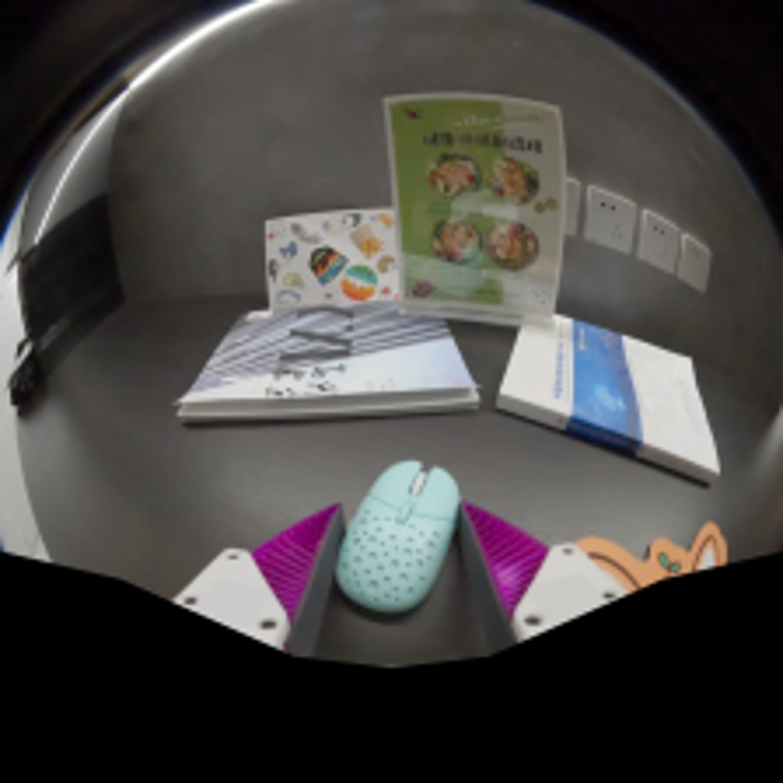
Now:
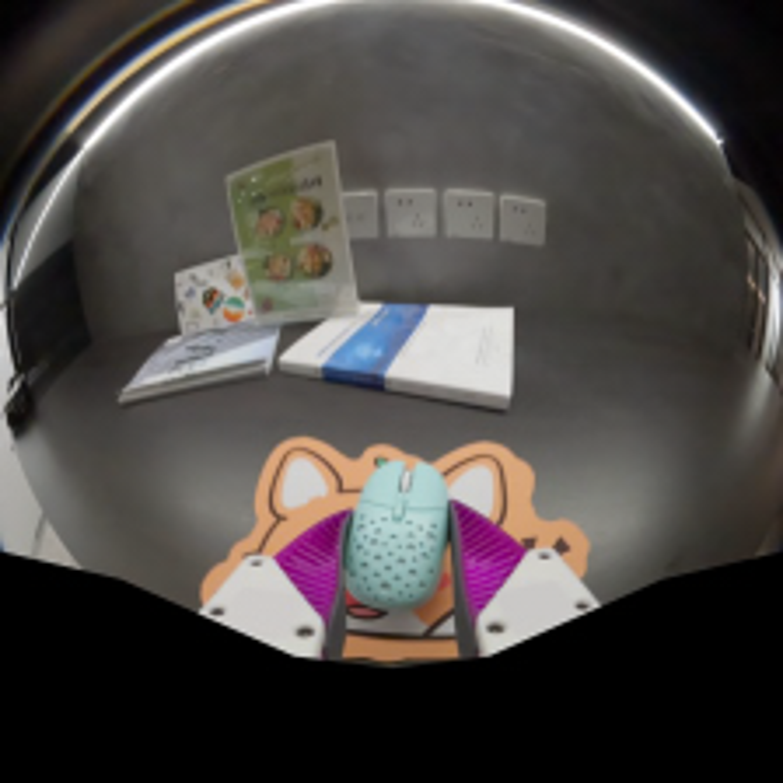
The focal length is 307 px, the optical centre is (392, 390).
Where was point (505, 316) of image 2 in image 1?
[685, 366]
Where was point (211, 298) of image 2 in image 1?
[324, 262]
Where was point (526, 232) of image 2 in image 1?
[695, 276]
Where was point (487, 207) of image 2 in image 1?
[674, 241]
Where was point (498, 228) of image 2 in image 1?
[677, 265]
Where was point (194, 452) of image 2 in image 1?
hidden
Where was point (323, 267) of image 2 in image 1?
[523, 257]
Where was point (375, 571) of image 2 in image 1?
moved
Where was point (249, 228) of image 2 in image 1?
[419, 176]
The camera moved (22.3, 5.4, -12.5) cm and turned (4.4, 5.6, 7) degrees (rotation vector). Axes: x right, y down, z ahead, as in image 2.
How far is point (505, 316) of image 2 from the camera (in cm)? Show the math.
Same point in image 1: (685, 366)
Lens distortion: too large to triangulate
Estimated depth ~ 45.9 cm
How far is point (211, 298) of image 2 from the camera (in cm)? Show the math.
Same point in image 1: (324, 262)
Lens distortion: too large to triangulate
Estimated depth ~ 54.9 cm
